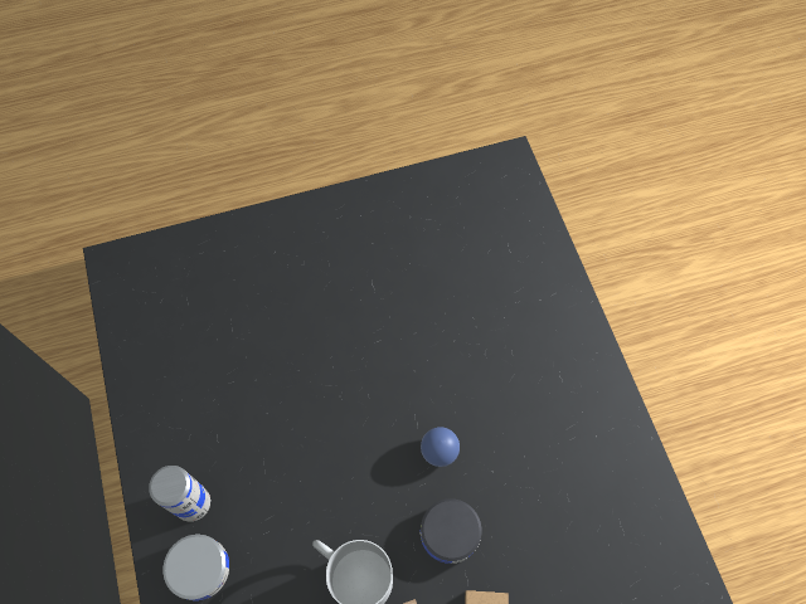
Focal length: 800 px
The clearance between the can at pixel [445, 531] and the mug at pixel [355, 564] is 55 mm.
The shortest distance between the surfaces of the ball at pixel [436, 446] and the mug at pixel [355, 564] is 143 mm.
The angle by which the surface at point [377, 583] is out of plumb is 90°.
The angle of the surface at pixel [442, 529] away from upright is 90°.
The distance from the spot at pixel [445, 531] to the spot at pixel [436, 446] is 118 mm.
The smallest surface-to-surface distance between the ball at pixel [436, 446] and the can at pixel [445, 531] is 47 mm.
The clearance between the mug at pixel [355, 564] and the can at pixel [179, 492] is 165 mm.
